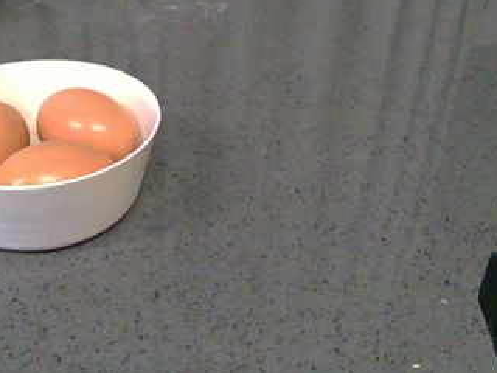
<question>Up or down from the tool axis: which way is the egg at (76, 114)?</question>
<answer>Move the gripper down.</answer>
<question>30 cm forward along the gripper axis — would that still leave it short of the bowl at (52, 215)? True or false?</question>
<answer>false</answer>
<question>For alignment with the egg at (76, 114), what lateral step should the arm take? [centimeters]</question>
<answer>Looks like 5.4 cm left.</answer>
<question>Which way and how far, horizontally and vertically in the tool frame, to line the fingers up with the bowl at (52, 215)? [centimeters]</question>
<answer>Shift 5.7 cm left and 9.0 cm down.</answer>
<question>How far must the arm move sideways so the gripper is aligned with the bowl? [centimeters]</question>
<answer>Probably 5.7 cm left.</answer>
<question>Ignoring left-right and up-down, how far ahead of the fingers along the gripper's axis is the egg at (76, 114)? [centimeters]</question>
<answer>Around 19.3 cm to go.</answer>
